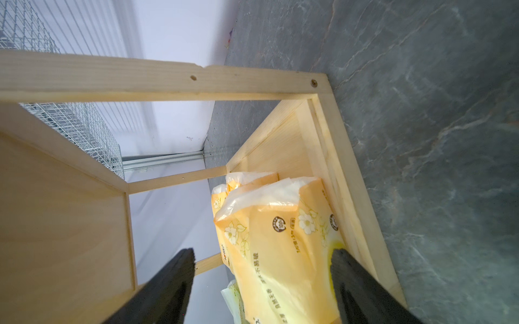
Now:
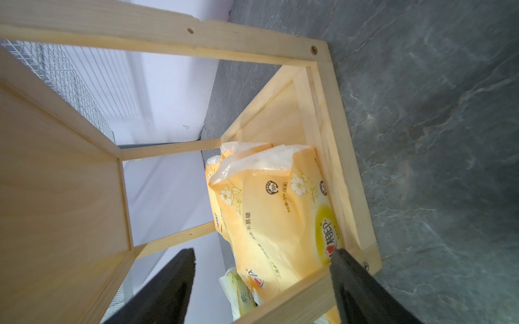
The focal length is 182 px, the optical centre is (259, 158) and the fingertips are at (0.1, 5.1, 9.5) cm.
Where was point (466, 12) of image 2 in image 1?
[440, 57]
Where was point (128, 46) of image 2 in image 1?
[136, 97]
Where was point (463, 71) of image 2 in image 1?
[441, 109]
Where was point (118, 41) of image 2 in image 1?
[126, 95]
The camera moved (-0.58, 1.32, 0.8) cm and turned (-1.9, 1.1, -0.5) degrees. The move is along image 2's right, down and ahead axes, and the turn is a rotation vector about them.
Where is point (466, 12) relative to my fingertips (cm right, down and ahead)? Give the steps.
Match in image 1: (440, 57)
Lens distortion: small
Corrected for the turn = (440, 57) rotated by (1.9, -1.1, 0.5) degrees = (437, 53)
Parallax in y = 53 - 12 = 41 px
Pixels from centre = 53 - 158 = -105 px
Depth = (focal length * move down - pixels from centre * move ahead) / parallax = (182 * 1.32 - (-105) * 0.8) / 41 = (240.24 - (-84)) / 41 = 324.24 / 41 = 7.9 cm
Right of the camera: about 9.0 cm
Down from the camera: about -5.9 cm
From the fingertips = (right, down, depth) - fingertips = (9.0, -5.9, 7.9) - (0.1, 5.1, 9.5) = (8.9, -11.0, -1.6) cm
Between the fingers? no
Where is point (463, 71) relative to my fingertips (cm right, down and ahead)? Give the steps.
Match in image 1: (441, 109)
Lens distortion: small
Corrected for the turn = (441, 109) rotated by (1.9, -1.1, 0.5) degrees = (436, 105)
Parallax in y = 105 - 71 = 34 px
Pixels from centre = 105 - 158 = -53 px
Depth = (focal length * move down - pixels from centre * move ahead) / parallax = (182 * 1.32 - (-53) * 0.8) / 34 = (240.24 - (-42.4)) / 34 = 282.64 / 34 = 8.3 cm
Right of the camera: about 9.3 cm
Down from the camera: about -3.7 cm
From the fingertips = (right, down, depth) - fingertips = (9.3, -3.7, 8.3) - (0.1, 5.1, 9.5) = (9.2, -8.8, -1.2) cm
Between the fingers? no
